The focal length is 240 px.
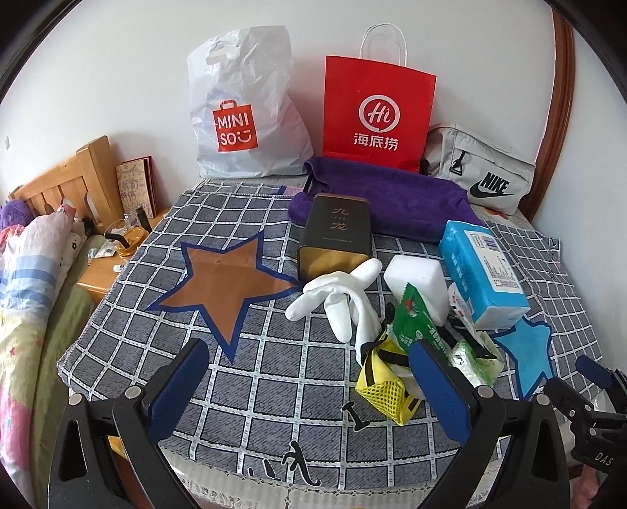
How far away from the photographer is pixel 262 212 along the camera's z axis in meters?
0.391

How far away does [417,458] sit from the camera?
0.153m

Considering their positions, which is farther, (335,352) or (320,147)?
(320,147)

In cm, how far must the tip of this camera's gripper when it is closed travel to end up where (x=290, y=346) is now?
11.1

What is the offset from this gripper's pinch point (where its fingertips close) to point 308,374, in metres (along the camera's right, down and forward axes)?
(-0.001, 0.062, 0.083)

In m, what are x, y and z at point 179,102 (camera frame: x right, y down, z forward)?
(-0.366, -0.477, 0.475)

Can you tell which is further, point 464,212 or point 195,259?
point 464,212

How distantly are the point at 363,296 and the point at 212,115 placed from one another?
0.426 meters

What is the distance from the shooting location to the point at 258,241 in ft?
1.121

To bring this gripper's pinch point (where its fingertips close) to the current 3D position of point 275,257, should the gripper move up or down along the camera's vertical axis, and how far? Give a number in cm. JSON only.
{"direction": "up", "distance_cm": 5.4}

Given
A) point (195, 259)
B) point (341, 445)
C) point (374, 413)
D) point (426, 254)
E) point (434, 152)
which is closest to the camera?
point (341, 445)

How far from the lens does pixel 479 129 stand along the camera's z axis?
1.511 ft

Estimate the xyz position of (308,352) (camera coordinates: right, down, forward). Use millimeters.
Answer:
(-1, 79, 229)

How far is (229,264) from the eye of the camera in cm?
30.5

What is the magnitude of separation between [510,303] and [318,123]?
1.802 ft

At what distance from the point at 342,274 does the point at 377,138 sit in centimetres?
36.1

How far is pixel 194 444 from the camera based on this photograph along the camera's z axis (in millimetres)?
155

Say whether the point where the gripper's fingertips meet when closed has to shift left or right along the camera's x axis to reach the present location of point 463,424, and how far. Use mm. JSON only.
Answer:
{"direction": "right", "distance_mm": 51}

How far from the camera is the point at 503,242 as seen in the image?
0.379m

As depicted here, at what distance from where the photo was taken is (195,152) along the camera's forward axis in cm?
59.7

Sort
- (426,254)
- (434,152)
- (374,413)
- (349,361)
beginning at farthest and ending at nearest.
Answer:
(434,152)
(426,254)
(349,361)
(374,413)

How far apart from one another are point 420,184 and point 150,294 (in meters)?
0.548

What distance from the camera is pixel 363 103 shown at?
38.8 centimetres

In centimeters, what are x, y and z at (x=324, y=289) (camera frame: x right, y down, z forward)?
(1.3, 1.6, 22.3)

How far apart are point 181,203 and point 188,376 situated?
0.416 m

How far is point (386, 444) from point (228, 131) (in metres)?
0.517
